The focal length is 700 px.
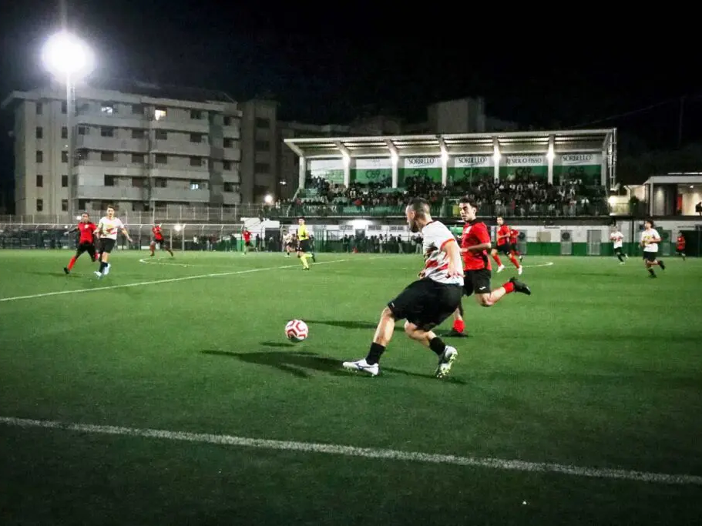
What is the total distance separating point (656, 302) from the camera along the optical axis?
15.2 meters

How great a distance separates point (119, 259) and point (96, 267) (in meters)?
8.34

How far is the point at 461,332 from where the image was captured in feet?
33.4

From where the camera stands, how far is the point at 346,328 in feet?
35.0

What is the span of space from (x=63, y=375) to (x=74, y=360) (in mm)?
832

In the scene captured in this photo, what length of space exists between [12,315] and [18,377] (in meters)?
5.33

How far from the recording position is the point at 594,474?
4249mm

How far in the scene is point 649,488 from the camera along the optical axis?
402 centimetres

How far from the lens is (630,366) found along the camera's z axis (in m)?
7.86

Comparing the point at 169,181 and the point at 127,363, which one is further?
the point at 169,181

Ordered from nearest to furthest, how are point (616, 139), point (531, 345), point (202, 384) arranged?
point (202, 384)
point (531, 345)
point (616, 139)

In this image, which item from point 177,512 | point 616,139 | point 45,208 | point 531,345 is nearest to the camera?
point 177,512

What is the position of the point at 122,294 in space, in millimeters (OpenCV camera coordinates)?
(-5110, 705, 15503)

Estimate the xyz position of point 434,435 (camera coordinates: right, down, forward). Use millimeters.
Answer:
(600, 1234, 5020)

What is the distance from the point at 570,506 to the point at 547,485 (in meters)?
0.30

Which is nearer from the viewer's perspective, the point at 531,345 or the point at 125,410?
the point at 125,410

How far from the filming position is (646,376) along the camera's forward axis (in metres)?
7.27

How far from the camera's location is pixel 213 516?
3.55 metres

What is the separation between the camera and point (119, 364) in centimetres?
756

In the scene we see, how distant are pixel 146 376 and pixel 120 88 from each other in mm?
76857

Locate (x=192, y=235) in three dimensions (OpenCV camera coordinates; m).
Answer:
(-13.85, -2.42, 60.74)

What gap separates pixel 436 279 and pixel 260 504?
142 inches

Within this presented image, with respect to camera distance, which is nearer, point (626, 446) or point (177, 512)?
point (177, 512)
